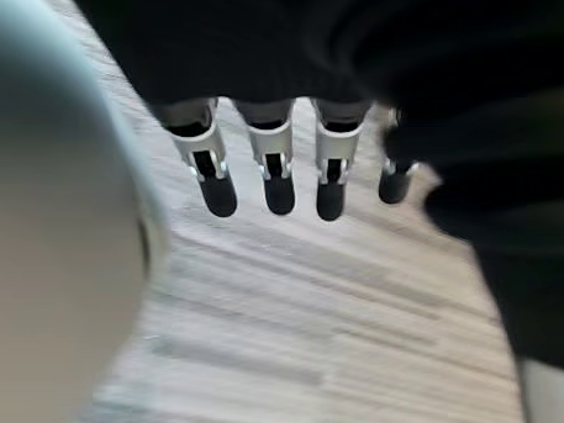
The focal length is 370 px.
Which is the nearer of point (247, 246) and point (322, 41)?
point (322, 41)

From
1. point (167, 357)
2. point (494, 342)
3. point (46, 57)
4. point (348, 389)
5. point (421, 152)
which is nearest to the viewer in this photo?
point (421, 152)

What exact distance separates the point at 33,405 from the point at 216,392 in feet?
1.47

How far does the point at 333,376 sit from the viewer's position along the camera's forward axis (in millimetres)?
613

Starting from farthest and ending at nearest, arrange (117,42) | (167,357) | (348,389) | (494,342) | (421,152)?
(494,342) > (348,389) > (167,357) > (117,42) > (421,152)

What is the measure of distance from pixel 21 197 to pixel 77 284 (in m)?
0.04

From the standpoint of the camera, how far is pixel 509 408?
0.72m

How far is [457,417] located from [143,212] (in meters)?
0.75

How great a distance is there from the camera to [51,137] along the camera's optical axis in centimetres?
14.4

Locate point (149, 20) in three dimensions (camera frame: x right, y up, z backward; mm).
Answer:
(-26, 38, -80)

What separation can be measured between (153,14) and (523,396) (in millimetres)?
109

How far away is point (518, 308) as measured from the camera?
6.6cm

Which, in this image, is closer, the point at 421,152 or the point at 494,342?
the point at 421,152

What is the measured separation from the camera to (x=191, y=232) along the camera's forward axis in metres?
0.59

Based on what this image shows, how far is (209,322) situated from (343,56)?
21.78 inches

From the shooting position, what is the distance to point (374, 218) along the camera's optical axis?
0.71m

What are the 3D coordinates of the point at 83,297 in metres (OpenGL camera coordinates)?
(-0.081, -0.036, -0.154)

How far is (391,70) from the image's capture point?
0.205ft

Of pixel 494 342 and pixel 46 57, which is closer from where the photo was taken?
pixel 46 57

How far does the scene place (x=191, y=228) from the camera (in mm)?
595

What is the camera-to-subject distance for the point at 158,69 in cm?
9.3

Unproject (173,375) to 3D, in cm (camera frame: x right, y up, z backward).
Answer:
(-16.0, -24.2, -53.7)

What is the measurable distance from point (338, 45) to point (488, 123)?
0.03m
